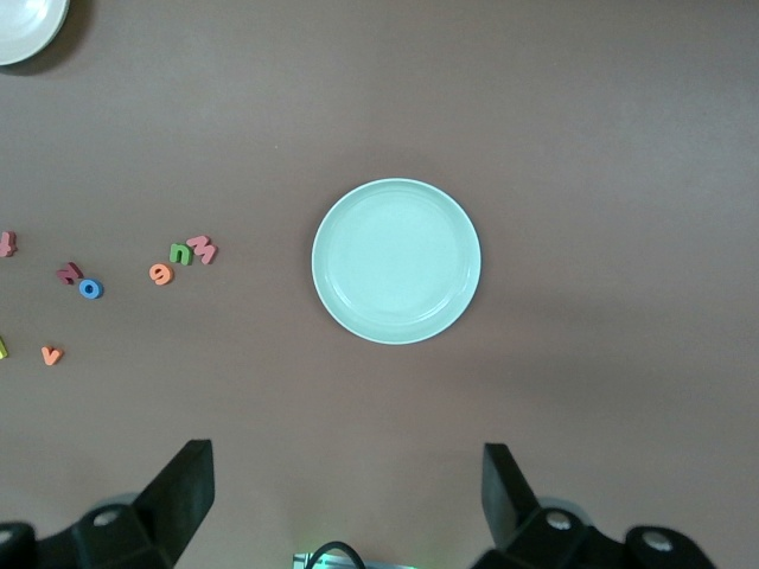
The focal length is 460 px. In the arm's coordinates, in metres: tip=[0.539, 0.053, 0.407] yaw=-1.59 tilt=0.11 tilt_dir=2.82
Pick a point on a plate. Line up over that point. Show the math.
Plate: pixel (396, 245)
Where the gripper would land: (380, 262)
Offset right in the image ≈ 0.020 m
Offset up in the image ≈ 0.021 m
Image right, in the arm's axes = (cos(yaw), sin(yaw)) = (cos(-1.59), sin(-1.59)) = (-0.019, -1.000)
Image up, in the arm's axes = (-sin(yaw), cos(yaw)) = (1.000, -0.019)
Move = offset right × image right + offset up × image up = 0.020 × (-0.019, -1.000) + 0.021 × (1.000, -0.019) = (0.021, -0.020) m
Goal = tip + move = (0.539, 0.053) + (0.021, -0.020) = (0.560, 0.033) m
Length of the move = √(0.021² + (-0.020)²) = 0.029 m
Already lined up (within 0.02 m)? 0.029 ≥ 0.02, so no
